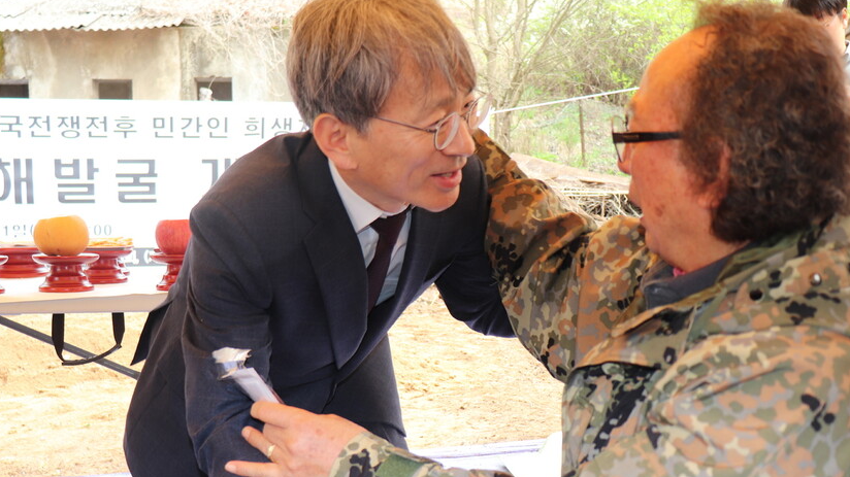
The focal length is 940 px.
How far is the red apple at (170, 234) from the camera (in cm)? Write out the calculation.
Edge pixels: (155, 236), (190, 236)
Actual size ≈ 11.0 cm
Size in pixels = 190 - 155 = 35 px
Depth = focal length × actual size / size in pixels = 940 × 11.0 / 35 = 295.4 cm
